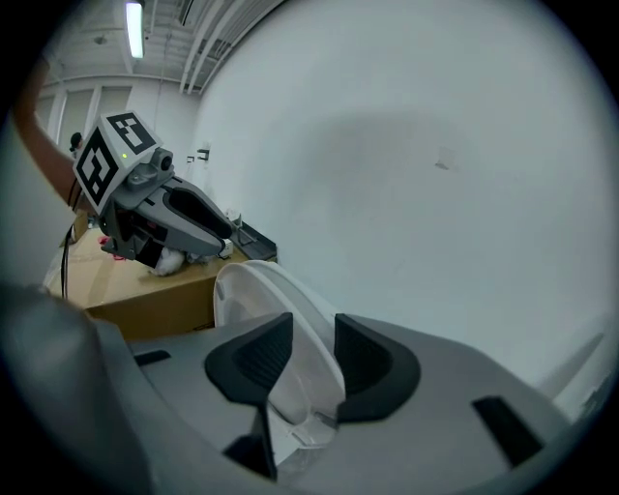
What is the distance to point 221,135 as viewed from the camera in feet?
2.66

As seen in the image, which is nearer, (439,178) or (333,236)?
(439,178)

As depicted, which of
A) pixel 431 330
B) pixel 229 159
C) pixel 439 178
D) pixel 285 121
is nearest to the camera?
pixel 439 178

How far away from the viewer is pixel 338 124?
0.31 meters

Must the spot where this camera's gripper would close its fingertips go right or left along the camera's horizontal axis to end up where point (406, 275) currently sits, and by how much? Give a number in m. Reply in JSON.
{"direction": "right", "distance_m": 0.203}

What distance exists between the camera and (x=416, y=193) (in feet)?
0.79

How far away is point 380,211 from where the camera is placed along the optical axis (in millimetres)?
290

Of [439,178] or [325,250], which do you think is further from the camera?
[325,250]

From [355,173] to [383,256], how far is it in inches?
7.82

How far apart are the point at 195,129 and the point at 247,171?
218.0cm

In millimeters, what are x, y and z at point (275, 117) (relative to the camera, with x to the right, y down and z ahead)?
(-145, -486, 451)

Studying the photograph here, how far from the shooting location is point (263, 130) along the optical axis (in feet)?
1.65

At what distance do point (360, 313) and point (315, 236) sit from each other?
240mm

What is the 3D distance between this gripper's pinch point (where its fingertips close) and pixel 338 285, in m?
0.29

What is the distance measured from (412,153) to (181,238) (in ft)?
1.26

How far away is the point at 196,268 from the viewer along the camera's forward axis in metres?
0.38

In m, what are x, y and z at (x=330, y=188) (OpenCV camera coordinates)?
(0.044, -0.141, 0.357)

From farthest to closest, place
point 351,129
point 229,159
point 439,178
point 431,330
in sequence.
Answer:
point 229,159, point 351,129, point 431,330, point 439,178

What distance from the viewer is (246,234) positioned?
23.52 inches

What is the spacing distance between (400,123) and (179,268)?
0.68m

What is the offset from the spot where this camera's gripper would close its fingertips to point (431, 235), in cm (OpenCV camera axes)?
(23.4, -6.8, 12.7)

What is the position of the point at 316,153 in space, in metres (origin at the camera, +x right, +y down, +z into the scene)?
(0.011, -0.250, 0.367)

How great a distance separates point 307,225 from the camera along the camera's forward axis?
422 mm

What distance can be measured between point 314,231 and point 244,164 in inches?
20.95

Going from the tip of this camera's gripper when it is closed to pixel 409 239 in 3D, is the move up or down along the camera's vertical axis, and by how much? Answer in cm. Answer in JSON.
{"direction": "up", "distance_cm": 6.1}

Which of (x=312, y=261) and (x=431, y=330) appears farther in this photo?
(x=312, y=261)

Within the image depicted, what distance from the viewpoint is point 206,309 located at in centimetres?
37.3
